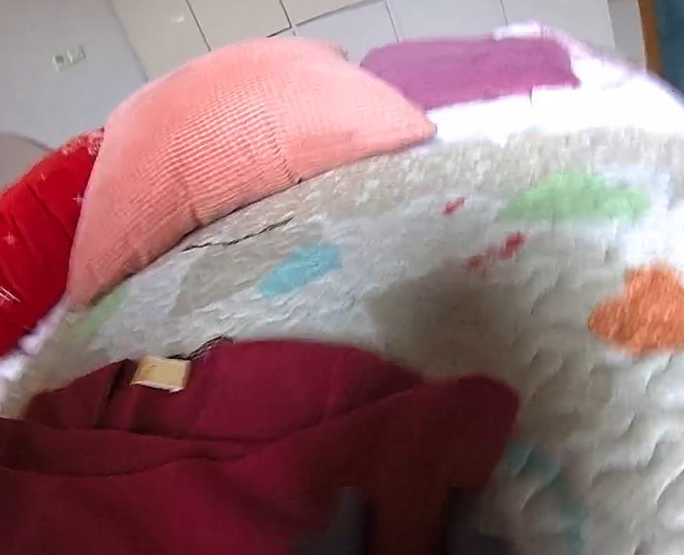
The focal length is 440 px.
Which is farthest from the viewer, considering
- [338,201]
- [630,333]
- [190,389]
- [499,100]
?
[499,100]

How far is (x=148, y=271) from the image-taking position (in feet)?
1.36

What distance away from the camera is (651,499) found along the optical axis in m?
0.10

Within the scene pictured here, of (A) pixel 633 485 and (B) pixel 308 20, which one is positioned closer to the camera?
(A) pixel 633 485

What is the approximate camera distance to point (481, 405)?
0.419 feet

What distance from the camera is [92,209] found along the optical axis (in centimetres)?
42.6

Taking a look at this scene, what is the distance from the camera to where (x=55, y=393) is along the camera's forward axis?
0.971ft

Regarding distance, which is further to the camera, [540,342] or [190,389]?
[190,389]

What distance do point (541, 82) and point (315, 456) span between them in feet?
1.71

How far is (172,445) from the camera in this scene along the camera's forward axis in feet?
0.62

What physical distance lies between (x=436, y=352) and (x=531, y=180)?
165mm

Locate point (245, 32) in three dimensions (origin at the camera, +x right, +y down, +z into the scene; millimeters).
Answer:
(-461, -1165, 1781)

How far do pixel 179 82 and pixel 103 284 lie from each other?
243 millimetres

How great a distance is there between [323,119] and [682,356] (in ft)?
1.17

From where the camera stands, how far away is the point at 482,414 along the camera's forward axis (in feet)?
0.41

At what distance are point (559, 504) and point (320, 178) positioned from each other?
14.66 inches

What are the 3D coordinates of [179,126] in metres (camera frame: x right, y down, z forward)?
(-0.163, -0.161, 0.407)

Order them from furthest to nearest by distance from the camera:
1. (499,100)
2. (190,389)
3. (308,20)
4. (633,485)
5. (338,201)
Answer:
(308,20) > (499,100) > (338,201) > (190,389) > (633,485)

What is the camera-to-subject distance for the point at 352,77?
40.9cm

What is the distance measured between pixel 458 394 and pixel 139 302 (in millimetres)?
331

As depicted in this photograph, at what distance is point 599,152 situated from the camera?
0.29 meters

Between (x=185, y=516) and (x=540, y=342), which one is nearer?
(x=185, y=516)

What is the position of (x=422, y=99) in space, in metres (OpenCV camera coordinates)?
(0.095, -0.235, 0.530)
